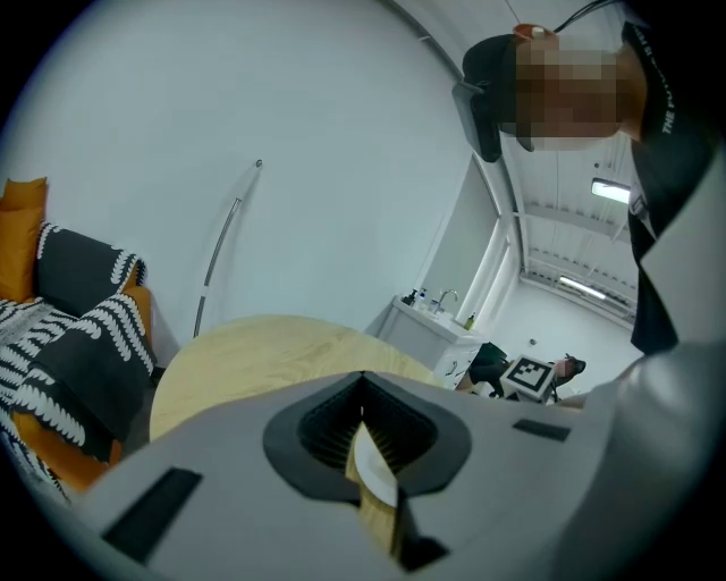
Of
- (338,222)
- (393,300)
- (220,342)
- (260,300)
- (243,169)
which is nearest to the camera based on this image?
(220,342)

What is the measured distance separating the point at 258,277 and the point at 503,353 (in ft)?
9.398

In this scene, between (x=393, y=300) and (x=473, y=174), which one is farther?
(x=473, y=174)

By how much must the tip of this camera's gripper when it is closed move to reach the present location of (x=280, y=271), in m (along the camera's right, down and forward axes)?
(-0.372, -0.132, 0.601)

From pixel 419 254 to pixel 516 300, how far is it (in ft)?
15.364

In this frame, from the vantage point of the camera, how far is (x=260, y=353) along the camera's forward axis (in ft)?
0.905

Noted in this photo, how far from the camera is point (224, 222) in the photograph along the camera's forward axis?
0.519 metres

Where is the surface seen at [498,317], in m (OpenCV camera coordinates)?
(3.692, 0.754, 3.930)

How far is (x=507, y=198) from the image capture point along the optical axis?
181.2 centimetres

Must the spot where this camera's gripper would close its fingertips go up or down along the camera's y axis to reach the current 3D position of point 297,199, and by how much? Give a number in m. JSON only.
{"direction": "up", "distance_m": 0.434}

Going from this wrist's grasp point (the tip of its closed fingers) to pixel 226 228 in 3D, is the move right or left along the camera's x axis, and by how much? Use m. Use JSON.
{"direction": "left", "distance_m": 0.502}

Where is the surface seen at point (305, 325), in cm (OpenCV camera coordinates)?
(-16.4, 10.2, 47.0)

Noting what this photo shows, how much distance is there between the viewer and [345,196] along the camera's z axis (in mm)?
749

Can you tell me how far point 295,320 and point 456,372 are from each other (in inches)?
50.83

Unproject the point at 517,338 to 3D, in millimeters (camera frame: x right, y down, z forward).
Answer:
(4169, 1328, 3593)

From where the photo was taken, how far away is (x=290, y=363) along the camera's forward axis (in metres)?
0.289

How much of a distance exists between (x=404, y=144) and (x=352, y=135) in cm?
34.1

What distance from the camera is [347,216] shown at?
79.0 cm

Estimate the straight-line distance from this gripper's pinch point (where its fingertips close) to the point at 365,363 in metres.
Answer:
0.308

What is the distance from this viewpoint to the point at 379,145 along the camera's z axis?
731 millimetres

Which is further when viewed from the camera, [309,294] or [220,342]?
[309,294]

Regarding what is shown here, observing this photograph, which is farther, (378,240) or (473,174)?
(473,174)

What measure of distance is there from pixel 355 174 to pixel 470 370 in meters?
1.868

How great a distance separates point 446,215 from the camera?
1.187m

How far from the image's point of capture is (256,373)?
0.228m

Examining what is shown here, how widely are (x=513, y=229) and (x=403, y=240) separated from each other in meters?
2.694

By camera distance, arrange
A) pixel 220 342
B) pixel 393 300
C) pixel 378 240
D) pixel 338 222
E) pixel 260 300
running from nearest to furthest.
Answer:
1. pixel 220 342
2. pixel 260 300
3. pixel 338 222
4. pixel 378 240
5. pixel 393 300
